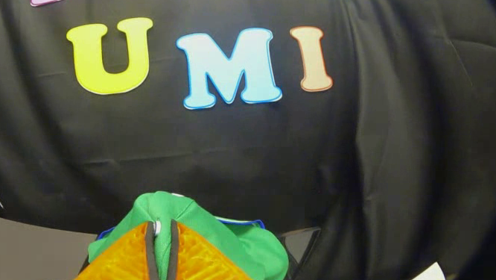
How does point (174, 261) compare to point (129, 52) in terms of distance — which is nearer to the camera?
point (174, 261)

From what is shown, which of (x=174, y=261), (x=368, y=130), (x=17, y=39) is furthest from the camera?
(x=368, y=130)

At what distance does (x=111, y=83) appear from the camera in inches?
27.58

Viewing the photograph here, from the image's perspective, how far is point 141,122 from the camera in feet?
2.518

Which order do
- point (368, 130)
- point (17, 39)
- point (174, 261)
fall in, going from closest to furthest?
1. point (174, 261)
2. point (17, 39)
3. point (368, 130)

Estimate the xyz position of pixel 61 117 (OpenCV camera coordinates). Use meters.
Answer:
(-0.644, -0.086, 0.646)

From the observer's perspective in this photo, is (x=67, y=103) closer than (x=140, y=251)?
No

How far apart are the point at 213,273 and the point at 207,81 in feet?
2.574

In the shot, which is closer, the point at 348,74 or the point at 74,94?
the point at 74,94

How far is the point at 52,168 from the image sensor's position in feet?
2.208

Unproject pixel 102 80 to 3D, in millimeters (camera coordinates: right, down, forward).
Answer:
(-484, -233, 686)

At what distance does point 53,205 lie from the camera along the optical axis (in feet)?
2.284

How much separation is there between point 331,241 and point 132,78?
1282mm

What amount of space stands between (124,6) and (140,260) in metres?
0.900

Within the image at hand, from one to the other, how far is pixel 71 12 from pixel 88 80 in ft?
1.031

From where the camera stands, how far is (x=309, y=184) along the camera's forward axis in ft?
3.532

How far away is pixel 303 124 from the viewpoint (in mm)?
961

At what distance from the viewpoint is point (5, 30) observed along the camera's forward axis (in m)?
0.432

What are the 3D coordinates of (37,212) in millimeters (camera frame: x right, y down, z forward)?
(-816, 380, 656)

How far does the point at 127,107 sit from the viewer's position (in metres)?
0.741

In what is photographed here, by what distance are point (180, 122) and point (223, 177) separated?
0.291 meters

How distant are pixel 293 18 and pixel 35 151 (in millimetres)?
1171

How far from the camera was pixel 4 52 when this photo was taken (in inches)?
17.92
